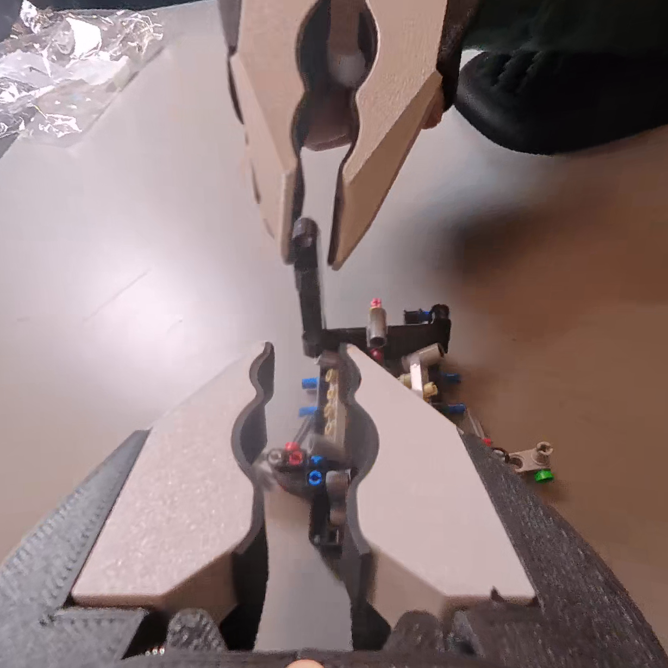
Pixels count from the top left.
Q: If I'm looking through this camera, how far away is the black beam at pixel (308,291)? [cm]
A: 15.1 cm
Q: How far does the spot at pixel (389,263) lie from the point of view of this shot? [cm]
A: 26.0 cm
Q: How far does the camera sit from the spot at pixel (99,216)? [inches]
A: 12.7 in
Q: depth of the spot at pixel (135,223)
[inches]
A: 12.4 in
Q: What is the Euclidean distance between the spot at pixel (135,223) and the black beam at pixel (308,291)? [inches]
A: 8.6 in
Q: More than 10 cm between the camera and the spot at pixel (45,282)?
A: yes
